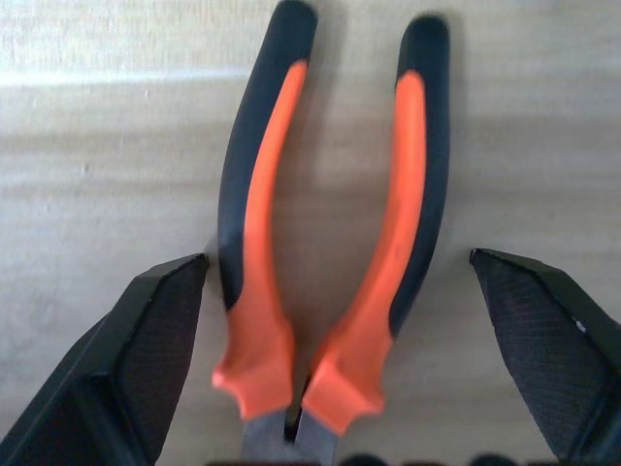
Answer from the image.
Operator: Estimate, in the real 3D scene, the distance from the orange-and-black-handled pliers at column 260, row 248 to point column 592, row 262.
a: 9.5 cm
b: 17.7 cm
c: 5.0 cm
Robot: a: 9.5 cm
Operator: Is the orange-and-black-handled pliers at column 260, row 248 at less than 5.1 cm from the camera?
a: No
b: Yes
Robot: a: No
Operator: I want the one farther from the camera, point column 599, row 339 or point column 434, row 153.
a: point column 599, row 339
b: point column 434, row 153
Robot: b: point column 434, row 153
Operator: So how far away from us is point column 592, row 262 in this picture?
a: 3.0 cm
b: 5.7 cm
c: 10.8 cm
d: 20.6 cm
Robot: c: 10.8 cm
